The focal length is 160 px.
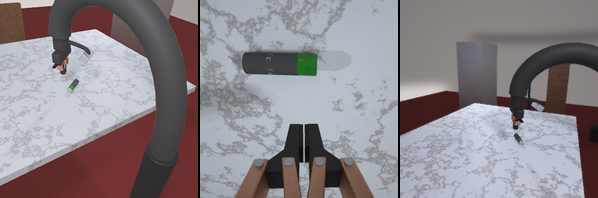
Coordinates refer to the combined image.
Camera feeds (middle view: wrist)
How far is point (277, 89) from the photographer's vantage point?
18.3 centimetres

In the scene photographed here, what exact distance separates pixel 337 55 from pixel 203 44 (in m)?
0.135

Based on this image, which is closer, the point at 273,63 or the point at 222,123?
the point at 273,63

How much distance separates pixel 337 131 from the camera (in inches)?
8.20

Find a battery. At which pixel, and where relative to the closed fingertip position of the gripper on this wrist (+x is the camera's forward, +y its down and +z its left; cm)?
(280, 64), offset (3.0, -5.6, 2.1)

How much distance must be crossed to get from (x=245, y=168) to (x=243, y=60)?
0.692ft

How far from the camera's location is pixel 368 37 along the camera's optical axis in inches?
5.55

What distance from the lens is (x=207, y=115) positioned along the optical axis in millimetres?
219

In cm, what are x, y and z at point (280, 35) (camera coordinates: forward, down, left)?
(14.9, -6.1, 1.7)

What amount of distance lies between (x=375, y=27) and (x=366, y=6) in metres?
0.020

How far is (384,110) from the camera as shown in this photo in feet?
0.597

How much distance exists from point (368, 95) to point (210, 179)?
1.077 feet

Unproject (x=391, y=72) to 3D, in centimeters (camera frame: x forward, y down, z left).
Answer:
(15.6, -2.7, -9.5)

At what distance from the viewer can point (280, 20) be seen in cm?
14.3

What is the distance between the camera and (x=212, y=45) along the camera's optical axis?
0.534 feet

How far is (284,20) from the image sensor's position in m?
0.142

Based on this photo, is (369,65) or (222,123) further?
(222,123)
